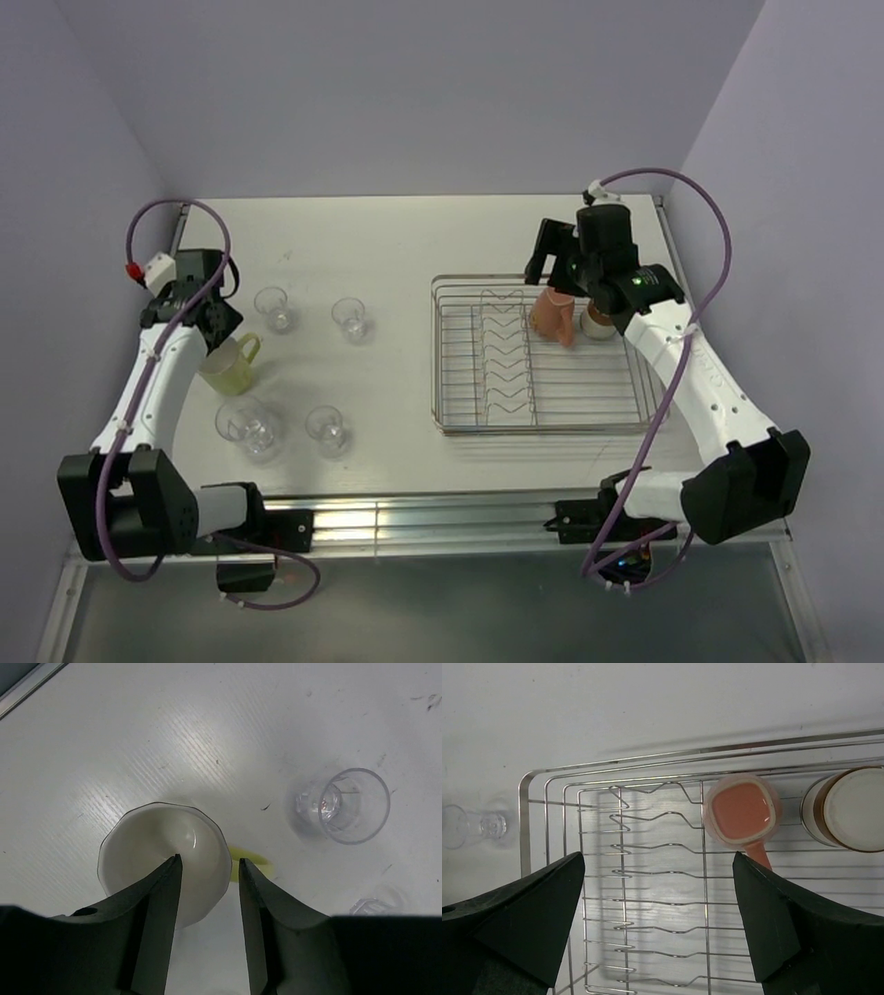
Q: I'm wondering how far the brown cup at 853,808 is from the chrome dish rack at 524,833.
A: The distance is about 320 millimetres.
Q: I'm wondering how far the surface at 628,970 is from the pink mug at 741,811.
A: The distance is about 298 millimetres.
Q: I'm wondering how far the surface at 533,807 is from the surface at 536,761.
A: The distance is about 72 millimetres.
Q: I'm wondering how far the surface at 608,981 is from the surface at 625,789.
A: The distance is about 276 millimetres.
Q: I'm wondering how far the surface at 569,915 is from the surface at 787,951.
A: The distance is about 92 millimetres.
Q: Which lies at the greater depth: the chrome dish rack at 524,833 or the brown cup at 853,808?
A: It's the chrome dish rack.
